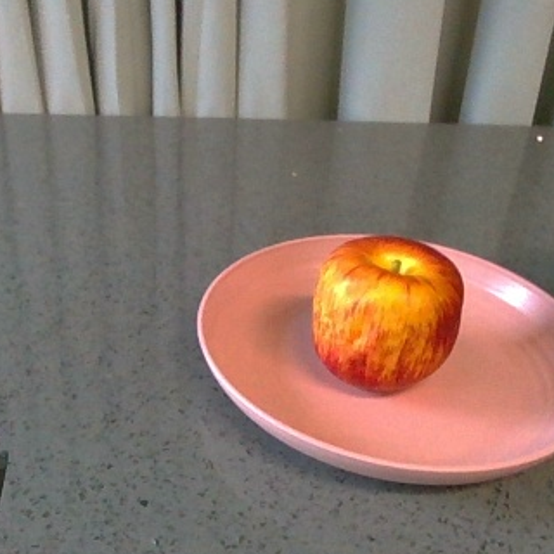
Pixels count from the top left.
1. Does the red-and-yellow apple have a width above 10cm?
No.
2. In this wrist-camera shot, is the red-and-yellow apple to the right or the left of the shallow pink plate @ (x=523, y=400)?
left
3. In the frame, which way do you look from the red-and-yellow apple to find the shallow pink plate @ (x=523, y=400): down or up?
down
